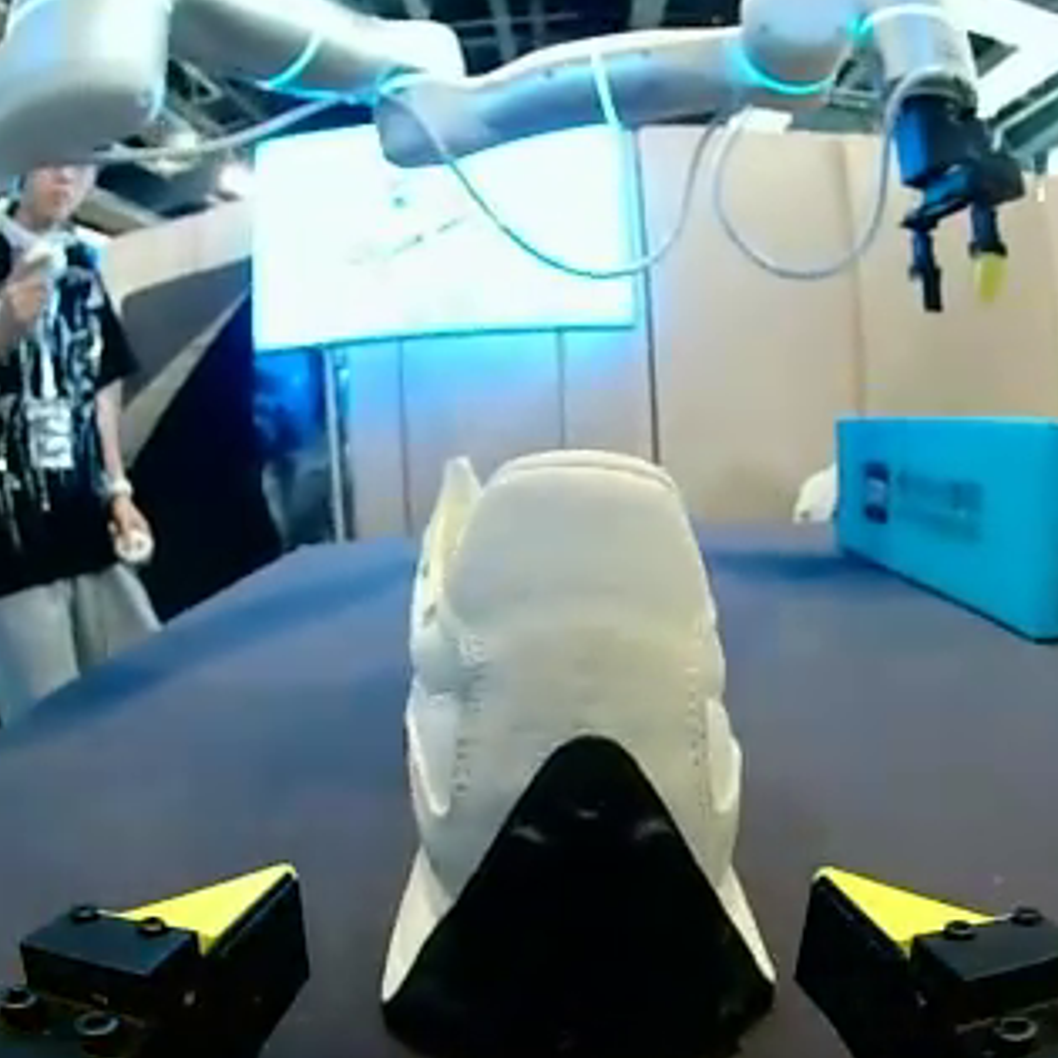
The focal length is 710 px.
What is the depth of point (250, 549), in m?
2.003
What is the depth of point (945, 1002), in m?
0.060
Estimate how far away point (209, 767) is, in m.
0.281
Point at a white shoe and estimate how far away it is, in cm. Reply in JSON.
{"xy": [565, 720], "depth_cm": 11.4}
